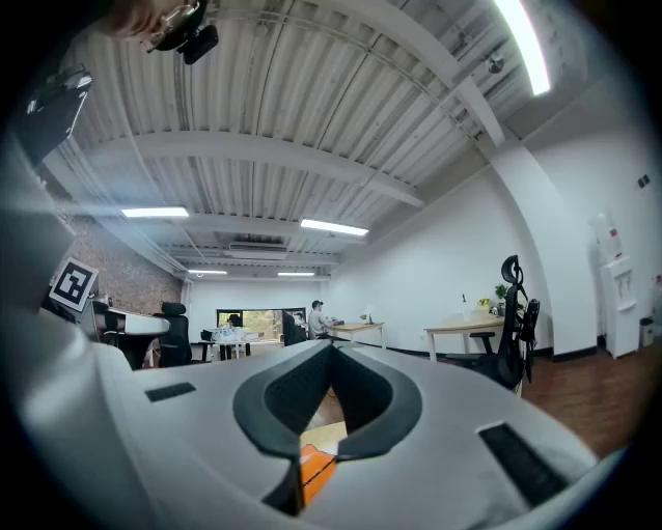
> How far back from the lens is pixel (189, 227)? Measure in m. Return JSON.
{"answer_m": 2.15}
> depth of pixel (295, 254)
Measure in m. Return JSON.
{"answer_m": 4.40}
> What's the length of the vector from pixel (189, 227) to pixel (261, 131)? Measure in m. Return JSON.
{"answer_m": 2.10}
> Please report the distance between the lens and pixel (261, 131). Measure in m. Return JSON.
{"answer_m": 1.26}
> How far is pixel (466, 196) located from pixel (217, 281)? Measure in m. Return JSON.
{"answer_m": 6.08}
